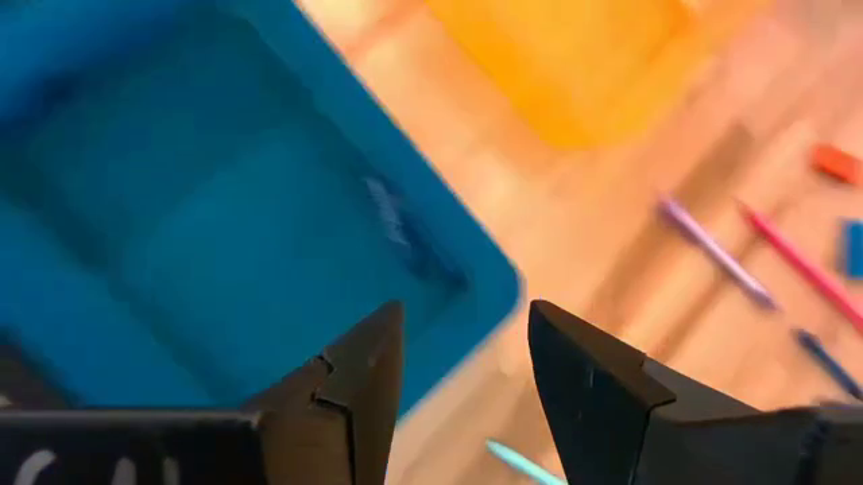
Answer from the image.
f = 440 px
Q: If this photo were flipped top to bottom, would the purple pen seen at (672, 209) appear to the right or left of the blue pen seen at (510, 457)?
A: Right
Q: To set a cup at the far left of the pair in the image, next to which object should it go, the blue pen seen at (510, 457) or the purple pen seen at (672, 209)?
A: The blue pen
